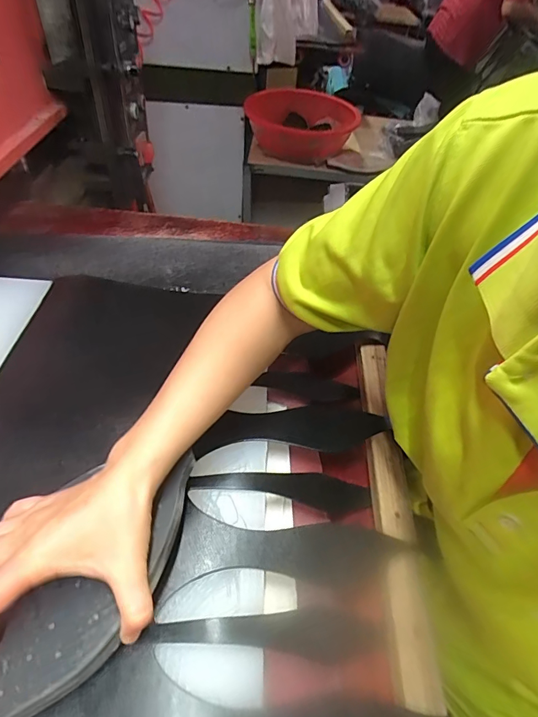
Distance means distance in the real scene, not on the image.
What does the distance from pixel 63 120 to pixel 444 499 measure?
94.6 cm

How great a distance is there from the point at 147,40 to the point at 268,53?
39.1 cm

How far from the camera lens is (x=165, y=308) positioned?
55.2 cm

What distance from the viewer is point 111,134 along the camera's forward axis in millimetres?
878

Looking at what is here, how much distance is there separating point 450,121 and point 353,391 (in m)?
0.340

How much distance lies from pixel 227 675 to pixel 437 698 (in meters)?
0.158

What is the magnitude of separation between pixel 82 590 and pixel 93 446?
5.63 inches

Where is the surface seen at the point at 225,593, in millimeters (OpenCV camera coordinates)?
(-34, 185, 335)

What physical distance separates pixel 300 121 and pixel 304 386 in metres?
1.466

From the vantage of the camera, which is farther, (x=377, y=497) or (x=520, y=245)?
(x=377, y=497)

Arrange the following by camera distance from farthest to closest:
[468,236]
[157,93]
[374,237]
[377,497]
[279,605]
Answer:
[157,93] → [377,497] → [279,605] → [374,237] → [468,236]

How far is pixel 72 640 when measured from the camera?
26.7 cm

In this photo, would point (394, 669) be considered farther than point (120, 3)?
No

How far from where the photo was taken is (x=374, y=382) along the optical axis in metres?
0.526

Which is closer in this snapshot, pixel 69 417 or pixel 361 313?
pixel 361 313

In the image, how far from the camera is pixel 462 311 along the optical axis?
246 millimetres

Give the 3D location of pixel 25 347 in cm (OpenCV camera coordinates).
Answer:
(-27.4, -1.3, 48.0)

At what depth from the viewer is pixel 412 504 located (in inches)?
16.41

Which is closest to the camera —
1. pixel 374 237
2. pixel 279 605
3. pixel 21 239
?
pixel 374 237

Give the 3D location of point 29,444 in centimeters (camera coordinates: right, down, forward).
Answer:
(-22.8, 8.2, 40.6)

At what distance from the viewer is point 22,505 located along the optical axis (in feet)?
1.038

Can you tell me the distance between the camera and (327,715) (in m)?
0.297

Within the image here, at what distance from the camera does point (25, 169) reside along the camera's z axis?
2.657 ft
